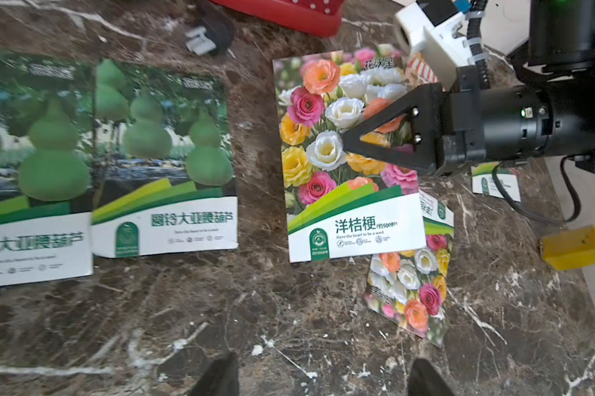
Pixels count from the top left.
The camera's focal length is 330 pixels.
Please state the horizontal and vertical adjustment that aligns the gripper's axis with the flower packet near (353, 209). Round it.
right: 3 centimeters, then down: 6 centimeters
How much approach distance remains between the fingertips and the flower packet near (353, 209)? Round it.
19 centimeters
